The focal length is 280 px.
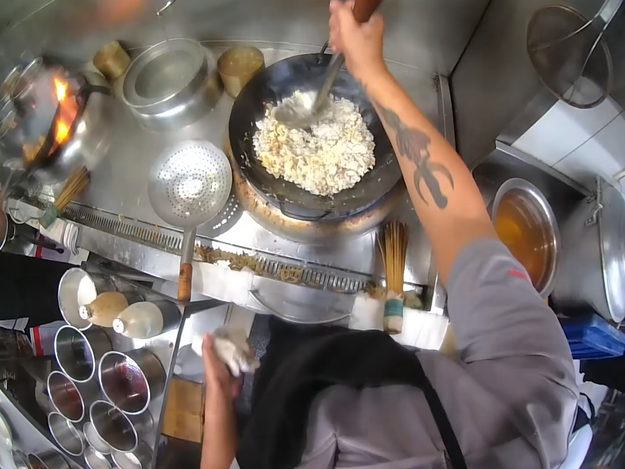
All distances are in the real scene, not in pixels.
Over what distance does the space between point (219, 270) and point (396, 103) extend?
56.8 cm

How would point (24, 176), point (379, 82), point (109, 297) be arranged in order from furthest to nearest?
point (24, 176) → point (109, 297) → point (379, 82)

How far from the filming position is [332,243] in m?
0.774

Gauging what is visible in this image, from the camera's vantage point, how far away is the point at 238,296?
2.176 ft

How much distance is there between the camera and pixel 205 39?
2.617 feet

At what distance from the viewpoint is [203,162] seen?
0.736 meters

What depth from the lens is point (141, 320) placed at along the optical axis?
1.621 ft

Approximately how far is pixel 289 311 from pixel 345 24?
0.604m

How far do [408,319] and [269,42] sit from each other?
104.1cm

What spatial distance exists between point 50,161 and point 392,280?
1235mm

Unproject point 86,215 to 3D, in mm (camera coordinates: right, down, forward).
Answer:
(-823, -64, 764)

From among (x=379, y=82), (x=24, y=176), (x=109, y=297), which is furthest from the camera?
(x=24, y=176)

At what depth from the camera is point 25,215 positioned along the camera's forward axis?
67.9 cm

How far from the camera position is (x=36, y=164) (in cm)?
60.5

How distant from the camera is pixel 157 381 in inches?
23.48

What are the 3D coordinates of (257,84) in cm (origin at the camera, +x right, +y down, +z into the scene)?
(-13.2, -39.2, 63.6)

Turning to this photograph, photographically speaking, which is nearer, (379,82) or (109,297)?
(379,82)

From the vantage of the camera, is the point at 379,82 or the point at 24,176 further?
the point at 24,176

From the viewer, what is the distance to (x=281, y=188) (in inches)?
25.52

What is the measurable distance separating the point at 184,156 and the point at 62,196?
0.534m

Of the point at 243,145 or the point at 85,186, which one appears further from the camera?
the point at 85,186

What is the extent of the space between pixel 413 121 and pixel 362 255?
51.7cm

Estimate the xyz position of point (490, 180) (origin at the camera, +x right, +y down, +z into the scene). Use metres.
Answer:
(0.554, -0.156, 0.705)
